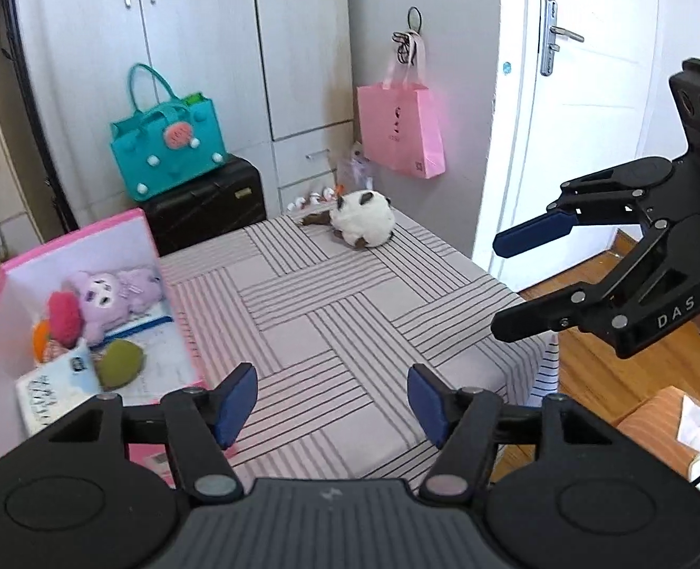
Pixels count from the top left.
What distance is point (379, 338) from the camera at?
40.5 cm
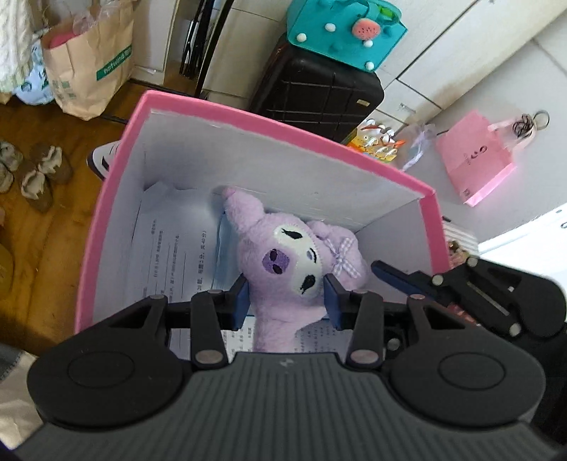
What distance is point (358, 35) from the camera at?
54.0 cm
